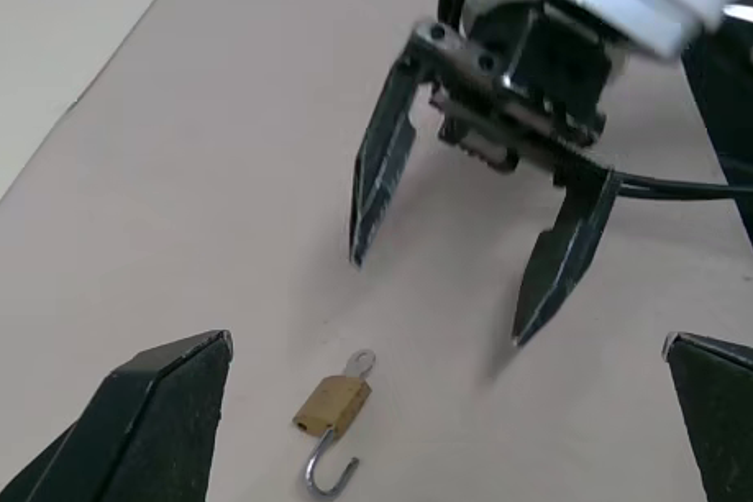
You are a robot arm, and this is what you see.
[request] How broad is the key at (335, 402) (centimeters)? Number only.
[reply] 1.8
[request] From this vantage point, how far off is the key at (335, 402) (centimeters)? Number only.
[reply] 24.5
